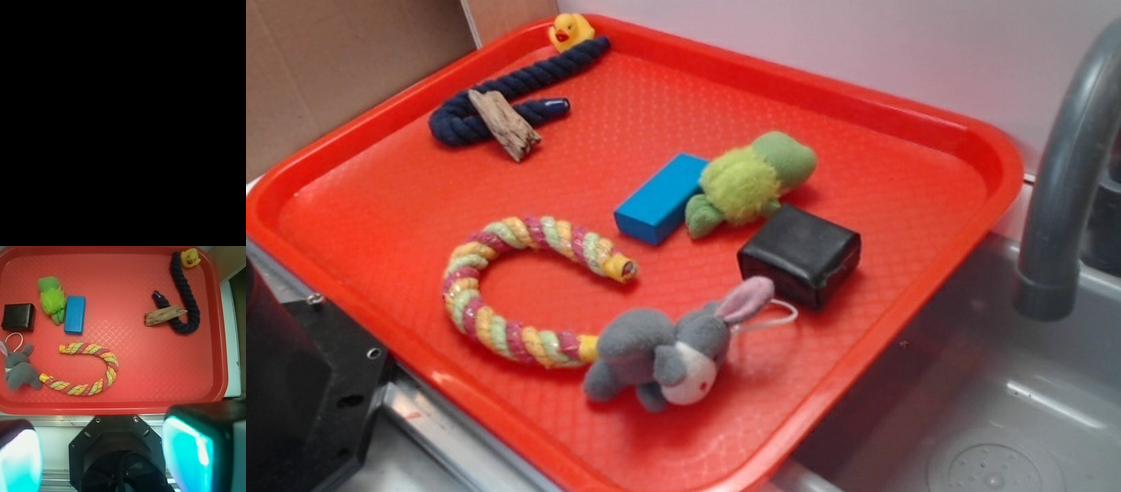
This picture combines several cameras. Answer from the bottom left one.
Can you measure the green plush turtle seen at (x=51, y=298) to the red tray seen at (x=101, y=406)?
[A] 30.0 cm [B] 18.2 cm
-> B
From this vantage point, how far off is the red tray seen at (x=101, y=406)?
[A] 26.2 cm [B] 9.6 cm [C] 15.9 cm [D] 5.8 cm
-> A
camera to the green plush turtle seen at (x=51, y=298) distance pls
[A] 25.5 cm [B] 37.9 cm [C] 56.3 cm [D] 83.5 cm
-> A
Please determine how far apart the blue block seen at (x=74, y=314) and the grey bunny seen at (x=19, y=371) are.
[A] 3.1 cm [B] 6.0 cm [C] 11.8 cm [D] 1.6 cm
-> C
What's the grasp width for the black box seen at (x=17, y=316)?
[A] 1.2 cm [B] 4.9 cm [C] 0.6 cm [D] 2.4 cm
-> B
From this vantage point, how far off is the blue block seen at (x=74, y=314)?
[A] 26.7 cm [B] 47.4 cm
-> A
